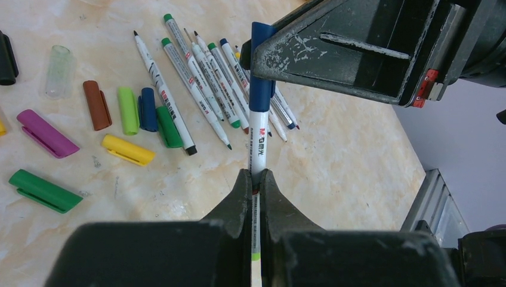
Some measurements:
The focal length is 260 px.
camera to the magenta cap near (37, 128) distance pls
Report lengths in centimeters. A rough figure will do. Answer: about 18 centimeters
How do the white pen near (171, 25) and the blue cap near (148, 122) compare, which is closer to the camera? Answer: the blue cap
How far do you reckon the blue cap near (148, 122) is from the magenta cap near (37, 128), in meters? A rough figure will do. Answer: about 0.08 meters
